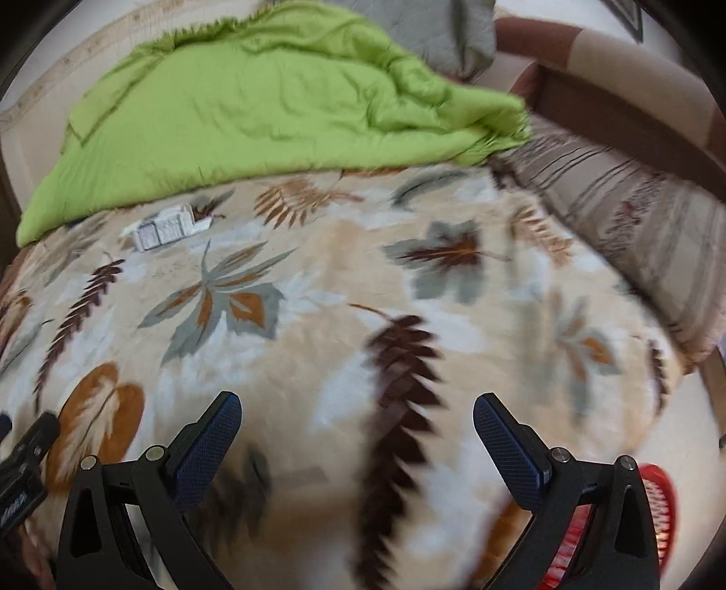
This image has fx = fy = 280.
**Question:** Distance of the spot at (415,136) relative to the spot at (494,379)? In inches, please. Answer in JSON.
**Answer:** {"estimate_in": 18.3}

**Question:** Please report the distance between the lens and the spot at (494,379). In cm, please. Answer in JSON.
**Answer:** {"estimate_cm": 19.6}

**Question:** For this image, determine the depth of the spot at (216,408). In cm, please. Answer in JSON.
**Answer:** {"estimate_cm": 9.1}

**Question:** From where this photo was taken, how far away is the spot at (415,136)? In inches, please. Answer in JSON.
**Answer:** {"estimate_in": 17.7}

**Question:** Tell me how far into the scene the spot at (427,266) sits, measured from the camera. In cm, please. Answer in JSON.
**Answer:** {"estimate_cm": 28.3}

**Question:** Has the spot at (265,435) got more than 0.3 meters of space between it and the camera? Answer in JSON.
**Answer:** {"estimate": false}

